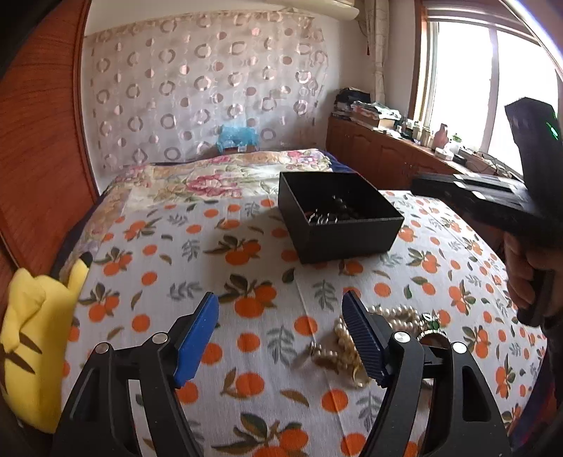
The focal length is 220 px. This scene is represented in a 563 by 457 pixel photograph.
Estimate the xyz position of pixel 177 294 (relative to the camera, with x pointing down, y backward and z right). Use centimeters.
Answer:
(5.6, -19.6, -10.4)

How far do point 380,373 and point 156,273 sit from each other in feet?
0.763

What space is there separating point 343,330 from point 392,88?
2.325 meters

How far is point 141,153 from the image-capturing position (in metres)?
1.582

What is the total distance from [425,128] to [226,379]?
6.392 feet

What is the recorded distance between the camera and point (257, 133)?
1919 millimetres

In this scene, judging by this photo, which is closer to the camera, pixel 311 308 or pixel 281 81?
pixel 311 308

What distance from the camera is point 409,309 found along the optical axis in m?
0.190

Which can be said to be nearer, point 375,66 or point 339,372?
point 339,372

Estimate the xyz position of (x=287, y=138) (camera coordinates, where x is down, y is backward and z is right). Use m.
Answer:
(-1.013, -2.007, 0.062)

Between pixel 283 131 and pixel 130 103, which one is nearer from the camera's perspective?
pixel 130 103

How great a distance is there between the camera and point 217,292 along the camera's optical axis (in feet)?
0.668

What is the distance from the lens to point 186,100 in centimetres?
147.0

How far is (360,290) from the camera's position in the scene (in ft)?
0.708

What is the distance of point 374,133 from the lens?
1526 millimetres

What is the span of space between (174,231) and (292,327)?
0.656ft

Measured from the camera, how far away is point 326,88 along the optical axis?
5.856 ft

